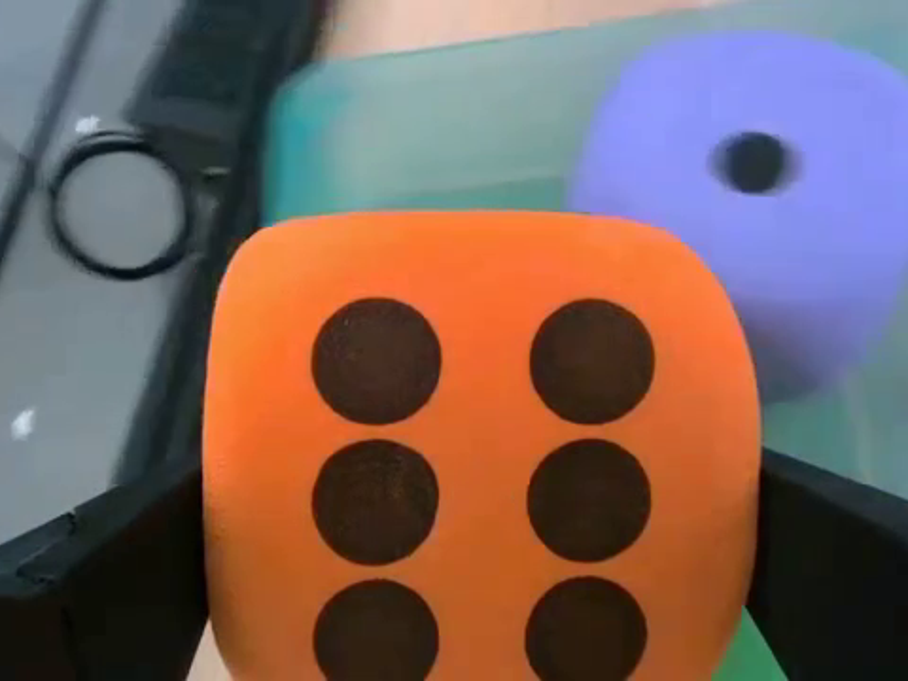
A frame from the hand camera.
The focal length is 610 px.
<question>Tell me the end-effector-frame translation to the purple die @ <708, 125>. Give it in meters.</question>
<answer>0.058 m right, 0.055 m up, 0.054 m forward.</answer>
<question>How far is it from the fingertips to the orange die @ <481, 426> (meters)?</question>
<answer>About 0.034 m.</answer>
